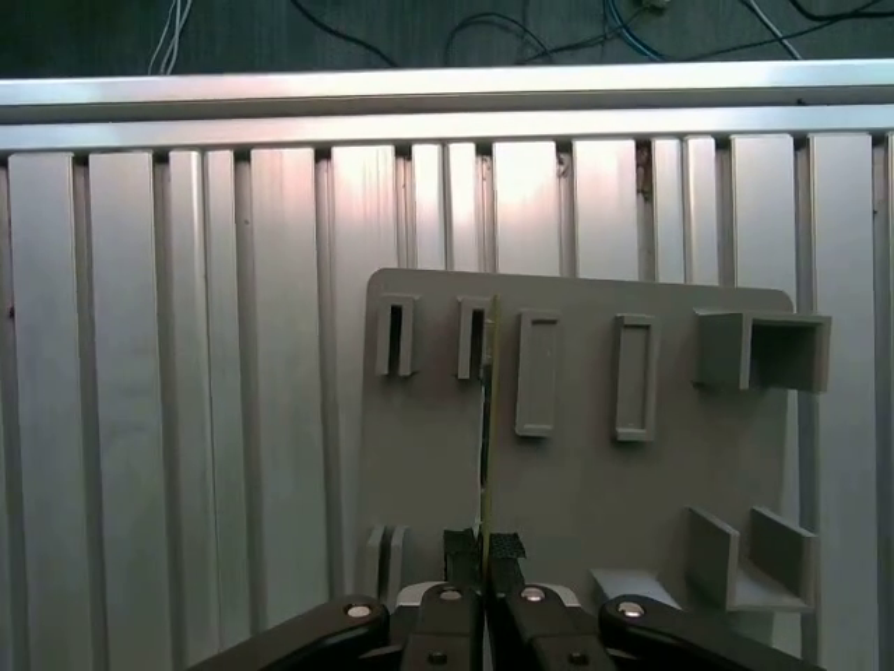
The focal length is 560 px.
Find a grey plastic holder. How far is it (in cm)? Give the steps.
Position in the image: (609, 446)
Edge pixels: (363, 430), (782, 453)
Size in pixels = √((782 − 363)² + (453 − 430)²) = 420 px
Actual size ≈ 20.5 cm
Distance = focal length × actual size / size in pixels = 560 × 20.5 / 420 = 27.3 cm
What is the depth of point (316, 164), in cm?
27.6
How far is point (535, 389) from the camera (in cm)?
25.7
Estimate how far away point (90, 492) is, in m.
0.271
